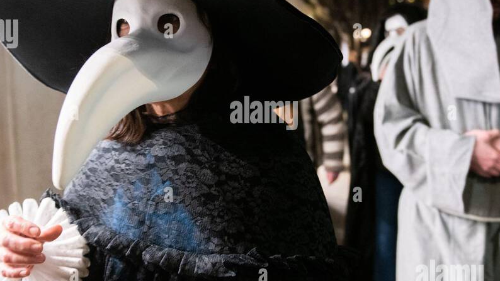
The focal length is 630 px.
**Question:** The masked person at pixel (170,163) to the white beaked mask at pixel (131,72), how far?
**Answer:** 14.4 cm.

